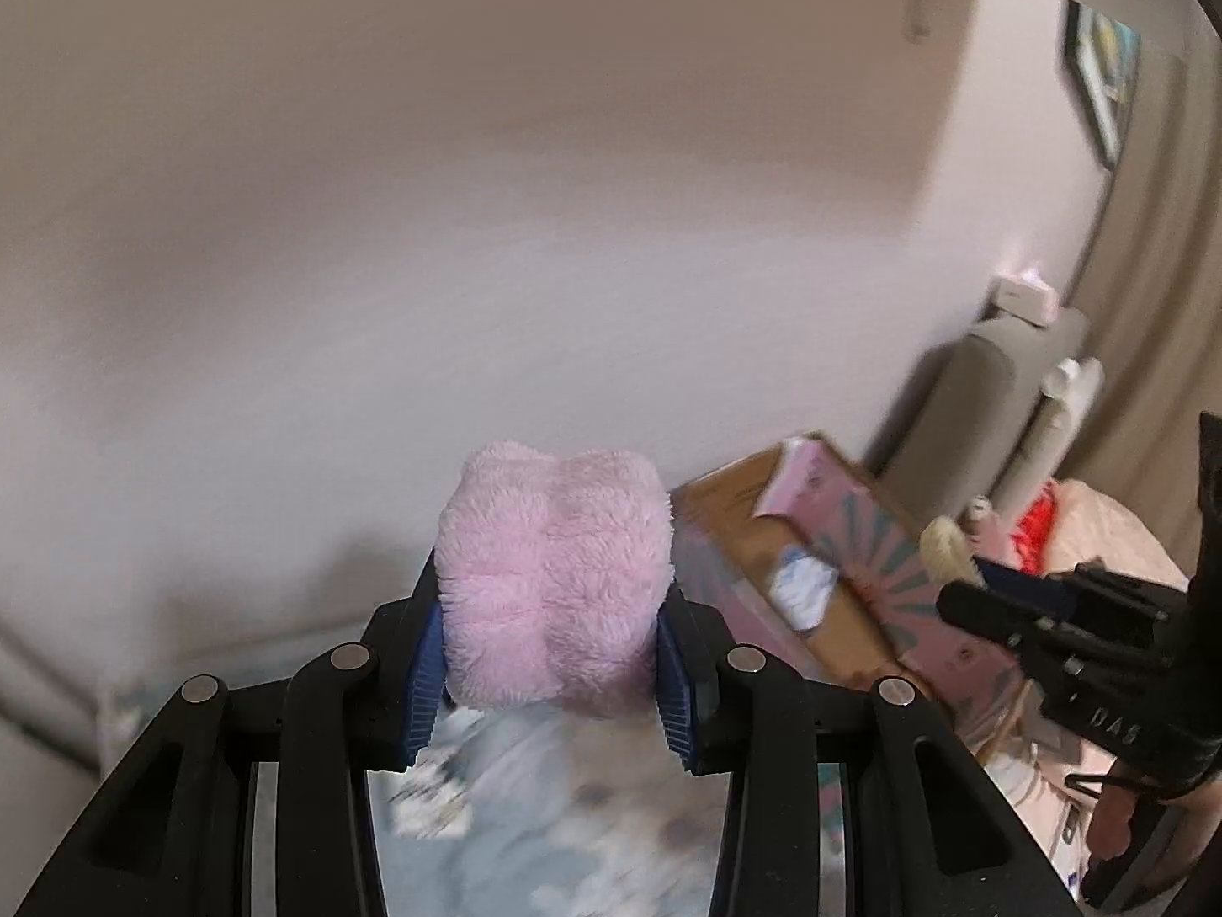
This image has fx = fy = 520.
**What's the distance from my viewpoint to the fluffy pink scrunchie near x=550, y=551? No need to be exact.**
0.10 m

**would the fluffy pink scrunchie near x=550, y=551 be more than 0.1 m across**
no

